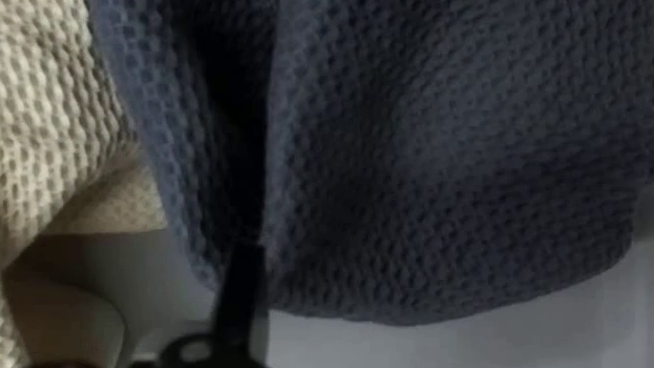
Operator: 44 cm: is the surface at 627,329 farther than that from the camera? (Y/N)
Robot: N
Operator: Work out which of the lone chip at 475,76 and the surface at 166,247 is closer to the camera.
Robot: I can't spot any lone chip.
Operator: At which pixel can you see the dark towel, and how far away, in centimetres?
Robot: 457,67, 21.1 cm
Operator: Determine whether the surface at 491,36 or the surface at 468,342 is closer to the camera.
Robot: The surface at 491,36
